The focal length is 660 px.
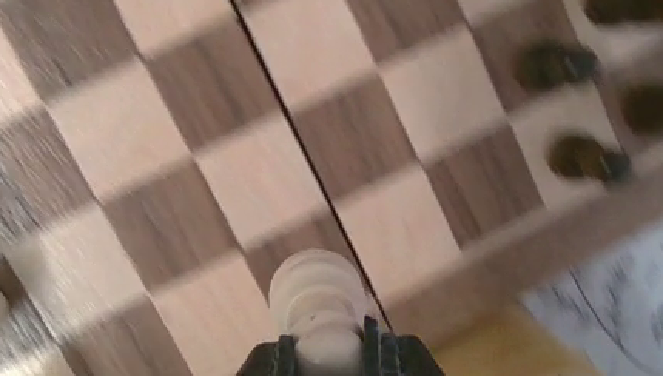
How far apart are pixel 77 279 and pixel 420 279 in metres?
0.100

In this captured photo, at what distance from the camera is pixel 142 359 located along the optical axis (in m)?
0.197

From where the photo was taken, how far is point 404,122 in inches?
7.64

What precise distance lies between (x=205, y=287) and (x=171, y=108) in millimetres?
53

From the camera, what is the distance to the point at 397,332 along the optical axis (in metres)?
0.206

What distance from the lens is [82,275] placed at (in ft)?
0.624

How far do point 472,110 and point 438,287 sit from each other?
0.180 ft

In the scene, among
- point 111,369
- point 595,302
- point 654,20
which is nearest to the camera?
point 654,20

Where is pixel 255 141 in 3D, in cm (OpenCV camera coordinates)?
(-2.2, -1.4, 18.9)

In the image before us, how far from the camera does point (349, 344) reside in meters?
0.092

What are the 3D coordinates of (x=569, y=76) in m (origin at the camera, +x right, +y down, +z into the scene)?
(0.068, -0.032, 0.187)

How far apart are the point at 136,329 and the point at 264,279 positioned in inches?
1.56

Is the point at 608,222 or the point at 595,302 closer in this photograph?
the point at 608,222

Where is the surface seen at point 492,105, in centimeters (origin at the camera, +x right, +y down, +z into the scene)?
(4.8, -2.5, 19.7)

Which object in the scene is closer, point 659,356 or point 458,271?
point 458,271

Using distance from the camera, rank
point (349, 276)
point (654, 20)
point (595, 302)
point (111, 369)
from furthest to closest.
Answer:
point (595, 302), point (111, 369), point (654, 20), point (349, 276)

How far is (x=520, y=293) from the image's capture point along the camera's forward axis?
8.26 inches

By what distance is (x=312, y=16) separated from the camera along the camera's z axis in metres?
0.184

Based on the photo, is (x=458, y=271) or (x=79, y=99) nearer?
(x=79, y=99)

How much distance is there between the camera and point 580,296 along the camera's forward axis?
0.792 feet

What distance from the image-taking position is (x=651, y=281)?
0.244 m

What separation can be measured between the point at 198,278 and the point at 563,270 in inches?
4.44

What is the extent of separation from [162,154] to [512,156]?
0.340ft
